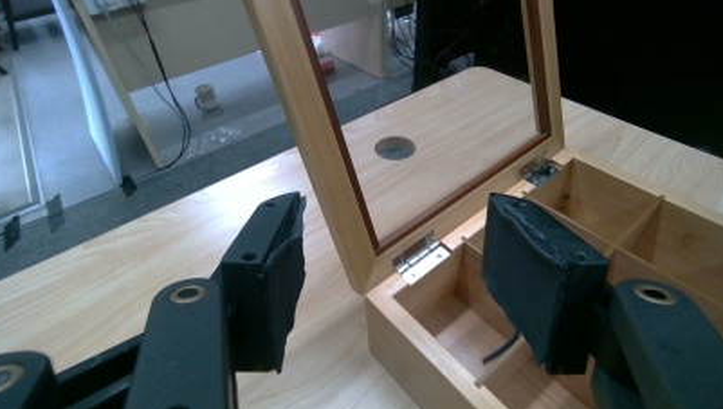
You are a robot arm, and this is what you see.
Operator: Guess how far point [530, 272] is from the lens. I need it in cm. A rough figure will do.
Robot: 8 centimetres.
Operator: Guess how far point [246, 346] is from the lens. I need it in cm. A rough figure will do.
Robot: 8 centimetres.
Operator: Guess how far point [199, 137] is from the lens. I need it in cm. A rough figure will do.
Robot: 172 centimetres.
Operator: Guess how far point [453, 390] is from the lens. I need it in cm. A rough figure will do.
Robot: 20 centimetres.
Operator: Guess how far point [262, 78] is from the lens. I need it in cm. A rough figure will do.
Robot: 214 centimetres.
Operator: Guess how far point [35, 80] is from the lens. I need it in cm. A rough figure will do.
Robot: 226 centimetres.
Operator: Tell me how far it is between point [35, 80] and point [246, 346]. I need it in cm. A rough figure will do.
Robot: 298 centimetres.
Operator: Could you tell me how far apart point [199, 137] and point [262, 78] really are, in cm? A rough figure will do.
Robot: 60 centimetres.
